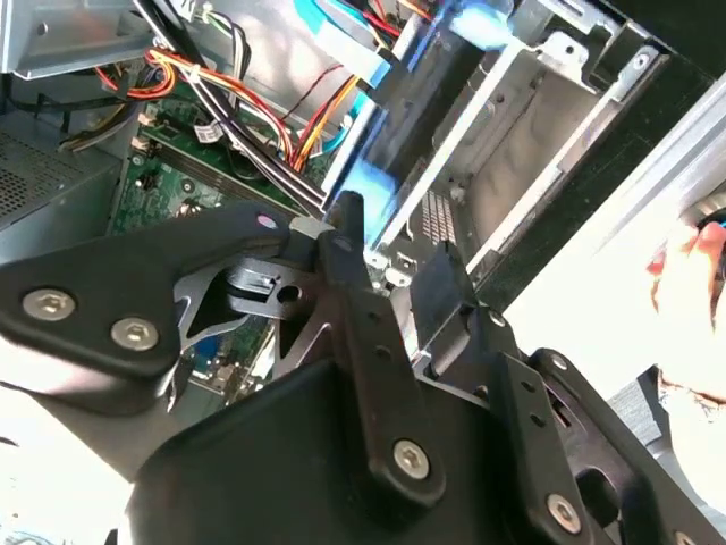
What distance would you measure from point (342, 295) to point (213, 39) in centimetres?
30.0

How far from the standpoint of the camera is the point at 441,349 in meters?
0.125

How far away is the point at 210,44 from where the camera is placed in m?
0.321

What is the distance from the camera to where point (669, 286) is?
1.148 feet

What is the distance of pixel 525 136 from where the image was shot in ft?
0.950

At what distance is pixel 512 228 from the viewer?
0.658ft

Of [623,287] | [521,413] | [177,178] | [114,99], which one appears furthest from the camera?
[623,287]

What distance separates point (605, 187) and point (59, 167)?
358 mm

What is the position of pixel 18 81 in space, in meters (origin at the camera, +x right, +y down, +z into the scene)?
(-0.266, -0.146, 0.344)

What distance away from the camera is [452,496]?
0.070m

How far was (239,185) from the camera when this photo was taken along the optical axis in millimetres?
354

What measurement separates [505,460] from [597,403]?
4.2 cm

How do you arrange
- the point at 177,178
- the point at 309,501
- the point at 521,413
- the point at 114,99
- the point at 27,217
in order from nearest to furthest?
the point at 309,501 < the point at 521,413 < the point at 27,217 < the point at 114,99 < the point at 177,178

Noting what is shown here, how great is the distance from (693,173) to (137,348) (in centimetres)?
40.7

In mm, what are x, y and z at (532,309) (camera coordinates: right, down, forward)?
(160, 37, 421)

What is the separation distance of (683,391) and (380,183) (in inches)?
15.39

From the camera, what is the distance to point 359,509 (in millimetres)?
62

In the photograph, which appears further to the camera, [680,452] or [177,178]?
[680,452]

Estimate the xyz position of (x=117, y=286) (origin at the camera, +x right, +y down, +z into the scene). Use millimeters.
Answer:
(-40, 3, 74)

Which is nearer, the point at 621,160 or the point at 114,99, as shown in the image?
the point at 621,160

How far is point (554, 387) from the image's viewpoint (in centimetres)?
10.9

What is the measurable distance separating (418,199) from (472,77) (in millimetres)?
57

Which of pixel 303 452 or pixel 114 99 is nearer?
pixel 303 452
